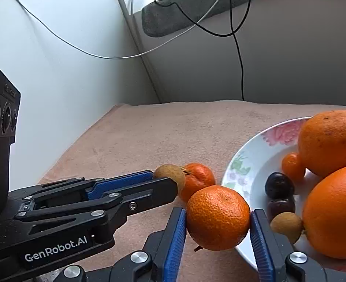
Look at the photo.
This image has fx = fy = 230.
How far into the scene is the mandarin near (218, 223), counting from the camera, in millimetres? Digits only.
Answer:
103
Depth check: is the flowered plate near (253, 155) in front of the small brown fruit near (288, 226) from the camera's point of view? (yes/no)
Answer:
No
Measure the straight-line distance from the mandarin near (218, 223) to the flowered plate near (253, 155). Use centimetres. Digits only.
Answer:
12.1
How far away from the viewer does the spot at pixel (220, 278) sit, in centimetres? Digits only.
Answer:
14.9
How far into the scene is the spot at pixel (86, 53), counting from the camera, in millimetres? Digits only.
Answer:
447
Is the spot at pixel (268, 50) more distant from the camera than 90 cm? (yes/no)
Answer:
No
